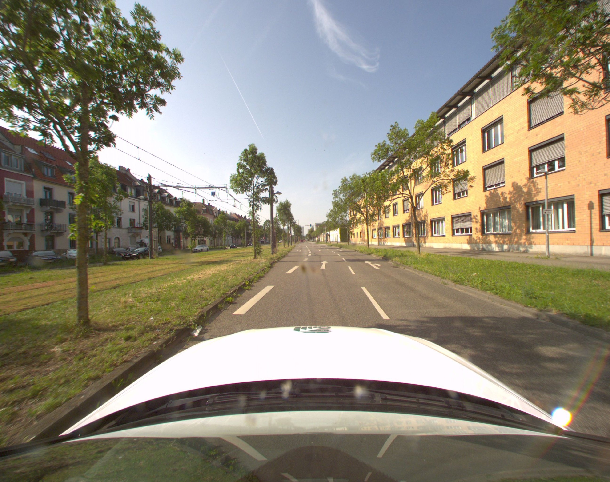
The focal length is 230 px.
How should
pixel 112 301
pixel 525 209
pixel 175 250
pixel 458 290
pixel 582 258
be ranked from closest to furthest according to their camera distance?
pixel 112 301
pixel 458 290
pixel 582 258
pixel 525 209
pixel 175 250

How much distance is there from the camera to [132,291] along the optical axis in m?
7.05

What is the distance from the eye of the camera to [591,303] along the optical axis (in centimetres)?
465

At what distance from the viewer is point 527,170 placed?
15.1m

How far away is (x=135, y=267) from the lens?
15567mm

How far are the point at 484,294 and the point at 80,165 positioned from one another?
8967 millimetres

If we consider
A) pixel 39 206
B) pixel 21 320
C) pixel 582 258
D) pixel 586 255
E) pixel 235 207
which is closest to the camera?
pixel 21 320

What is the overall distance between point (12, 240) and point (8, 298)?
3413 centimetres

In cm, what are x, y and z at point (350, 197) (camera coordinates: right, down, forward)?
(530, -534, 2933)

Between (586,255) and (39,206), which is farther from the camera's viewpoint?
(39,206)

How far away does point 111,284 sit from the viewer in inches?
352

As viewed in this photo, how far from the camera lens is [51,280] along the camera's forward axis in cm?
1040

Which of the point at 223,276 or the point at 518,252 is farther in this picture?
the point at 518,252

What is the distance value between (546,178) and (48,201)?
52.5 meters

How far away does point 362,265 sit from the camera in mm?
14379

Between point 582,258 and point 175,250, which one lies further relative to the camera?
point 175,250

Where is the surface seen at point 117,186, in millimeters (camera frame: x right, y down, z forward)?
(-14917, -4119, 17766)

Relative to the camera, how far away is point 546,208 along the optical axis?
47.9 ft

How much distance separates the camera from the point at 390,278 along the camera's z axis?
9266 millimetres

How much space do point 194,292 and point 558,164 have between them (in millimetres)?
20283

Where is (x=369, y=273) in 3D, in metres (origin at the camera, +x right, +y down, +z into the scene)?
(2.78, 1.55, 10.54)

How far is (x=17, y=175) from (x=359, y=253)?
43.1 meters

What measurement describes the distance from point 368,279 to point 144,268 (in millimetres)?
13869
